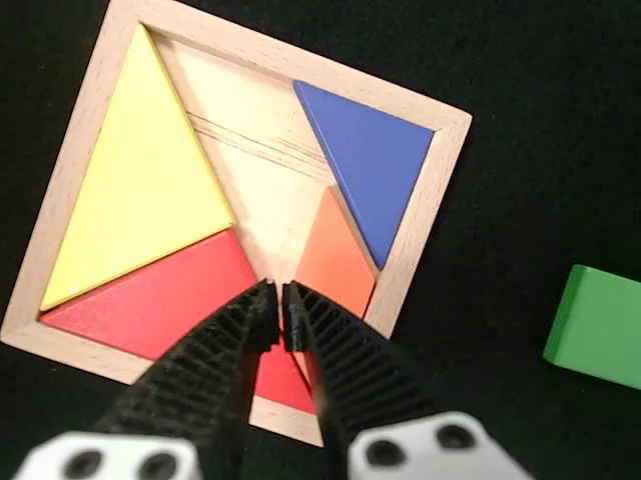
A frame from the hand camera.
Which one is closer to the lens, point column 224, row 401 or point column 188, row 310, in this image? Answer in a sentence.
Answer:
Depth-wise, of point column 224, row 401 and point column 188, row 310, the nearer is point column 224, row 401.
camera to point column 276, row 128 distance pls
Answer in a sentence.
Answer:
The camera sees point column 276, row 128 at a depth of 6.0 inches.
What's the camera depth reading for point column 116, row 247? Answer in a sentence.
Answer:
The distance from the camera to point column 116, row 247 is 5.7 inches.
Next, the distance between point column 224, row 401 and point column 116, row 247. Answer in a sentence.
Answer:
The Euclidean distance from point column 224, row 401 to point column 116, row 247 measures 3.2 inches.
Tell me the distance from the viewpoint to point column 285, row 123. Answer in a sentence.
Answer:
The distance between the lens and point column 285, row 123 is 6.0 inches.
